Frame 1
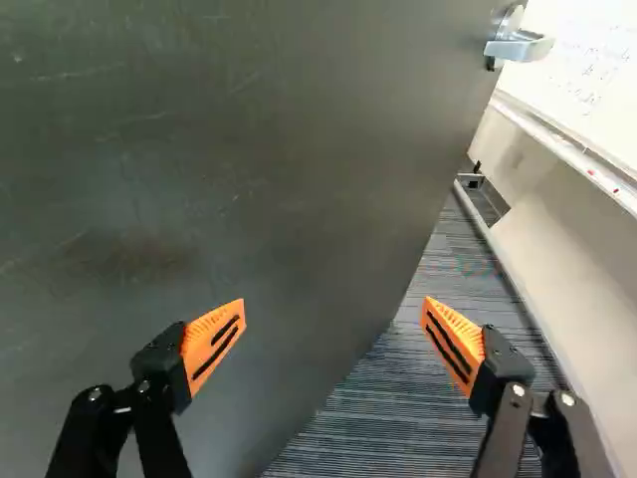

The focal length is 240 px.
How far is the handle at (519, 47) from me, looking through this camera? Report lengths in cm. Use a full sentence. In this image, the depth of the handle at (519, 47) is roughly 29.5 centimetres.
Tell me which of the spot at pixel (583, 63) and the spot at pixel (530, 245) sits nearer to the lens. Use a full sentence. When the spot at pixel (583, 63) and the spot at pixel (530, 245) are compared by distance to the camera, the closer is the spot at pixel (583, 63).
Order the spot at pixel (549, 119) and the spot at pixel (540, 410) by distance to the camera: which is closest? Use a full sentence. The spot at pixel (549, 119) and the spot at pixel (540, 410) differ in depth, and the closer of them is the spot at pixel (540, 410).
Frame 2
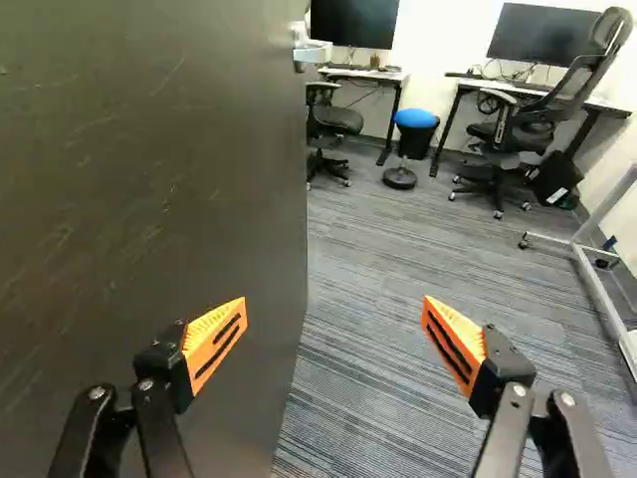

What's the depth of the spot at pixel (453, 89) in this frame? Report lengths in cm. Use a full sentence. The range from the camera to the spot at pixel (453, 89) is 234.5 centimetres.
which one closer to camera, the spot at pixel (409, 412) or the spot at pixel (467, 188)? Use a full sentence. Of the two, the spot at pixel (409, 412) and the spot at pixel (467, 188), the one nearest the camera is the spot at pixel (409, 412).
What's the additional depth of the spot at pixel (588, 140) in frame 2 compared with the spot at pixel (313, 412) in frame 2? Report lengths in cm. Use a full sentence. With the spot at pixel (313, 412) in frame 2 set to zero depth, the spot at pixel (588, 140) in frame 2 sits at 113.5 centimetres.
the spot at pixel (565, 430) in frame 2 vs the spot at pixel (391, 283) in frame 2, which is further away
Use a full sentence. Of the spot at pixel (565, 430) in frame 2 and the spot at pixel (391, 283) in frame 2, the one with the larger depth is the spot at pixel (391, 283) in frame 2.
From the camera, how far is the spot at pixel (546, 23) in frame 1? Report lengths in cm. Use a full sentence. The distance from the camera to the spot at pixel (546, 23) in frame 1 is 96.8 centimetres.
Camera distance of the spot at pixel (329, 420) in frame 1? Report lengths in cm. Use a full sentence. In camera coordinates, the spot at pixel (329, 420) in frame 1 has a depth of 84.2 centimetres.
